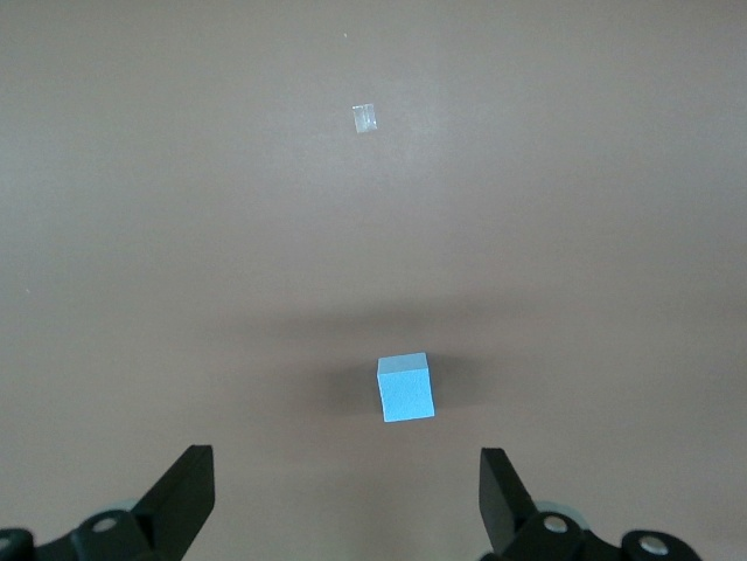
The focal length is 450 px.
Which side would I find the blue block on relative to my fingers, left or right? Tell me briefly.
Answer:
Confirmed: right.
